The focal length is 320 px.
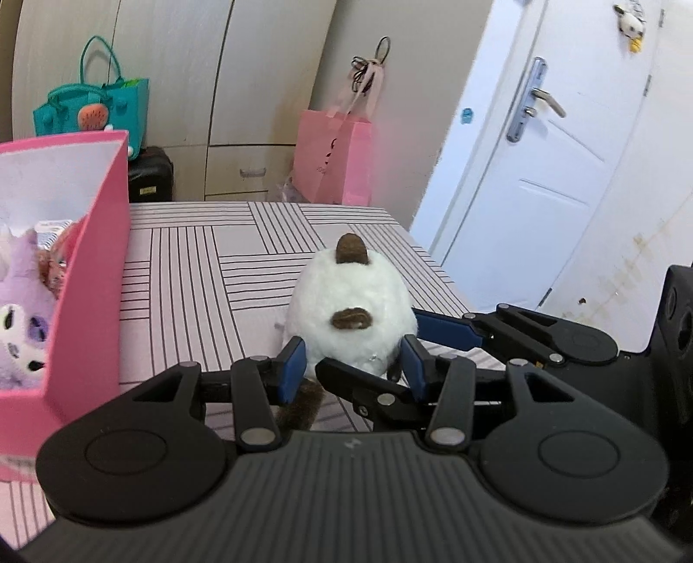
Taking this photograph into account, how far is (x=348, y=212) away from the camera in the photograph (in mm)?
475

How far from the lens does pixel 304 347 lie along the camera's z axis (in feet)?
0.487

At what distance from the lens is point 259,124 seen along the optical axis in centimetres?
100.7

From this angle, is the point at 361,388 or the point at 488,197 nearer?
the point at 361,388

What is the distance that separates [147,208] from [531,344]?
411mm

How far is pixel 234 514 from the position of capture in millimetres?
36

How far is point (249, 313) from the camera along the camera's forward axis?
26.7 cm

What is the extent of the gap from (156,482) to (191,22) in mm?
1060

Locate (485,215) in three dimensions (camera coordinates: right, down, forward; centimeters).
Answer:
(34.8, -13.7, 77.6)

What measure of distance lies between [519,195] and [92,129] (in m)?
1.118

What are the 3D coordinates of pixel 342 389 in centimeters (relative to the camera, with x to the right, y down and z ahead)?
(-0.4, 5.4, 13.6)

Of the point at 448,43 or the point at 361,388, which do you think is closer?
the point at 361,388

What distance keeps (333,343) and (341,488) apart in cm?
10.7

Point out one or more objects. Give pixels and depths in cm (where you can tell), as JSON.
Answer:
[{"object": "white door", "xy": [542, 152], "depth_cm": 71.3}, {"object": "pink paper bag", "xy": [334, 160], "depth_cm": 80.9}, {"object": "pink box", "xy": [93, 277], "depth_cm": 14.4}, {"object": "striped table", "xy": [208, 269], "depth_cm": 29.4}, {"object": "round white plush toy", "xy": [351, 310], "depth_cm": 15.3}, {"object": "purple plush", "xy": [22, 303]}]

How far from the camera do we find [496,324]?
6.61 inches

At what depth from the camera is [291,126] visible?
1080 mm

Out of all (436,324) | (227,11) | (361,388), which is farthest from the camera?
(227,11)

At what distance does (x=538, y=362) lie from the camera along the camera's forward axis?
13.5 cm
